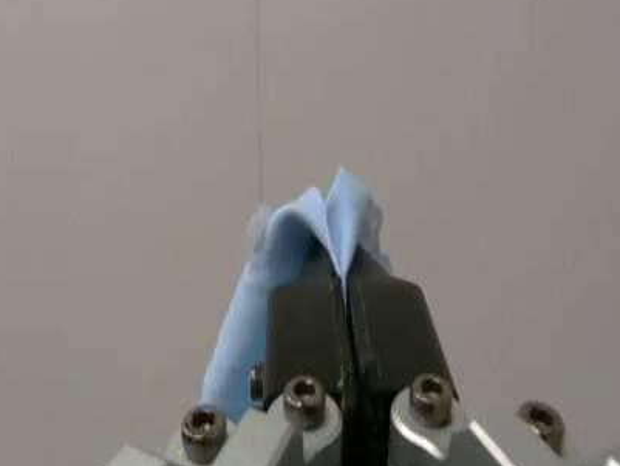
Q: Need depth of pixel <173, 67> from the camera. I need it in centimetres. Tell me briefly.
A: From the viewpoint of this photo, pixel <173, 67> is 55.3cm away.
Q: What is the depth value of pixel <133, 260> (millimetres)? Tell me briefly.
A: Pixel <133, 260> has a depth from the camera of 601mm.
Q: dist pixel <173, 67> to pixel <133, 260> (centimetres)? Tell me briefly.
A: The distance of pixel <173, 67> from pixel <133, 260> is about 18.1cm.
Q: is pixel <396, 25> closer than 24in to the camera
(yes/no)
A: yes
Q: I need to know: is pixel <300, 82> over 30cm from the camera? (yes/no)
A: yes
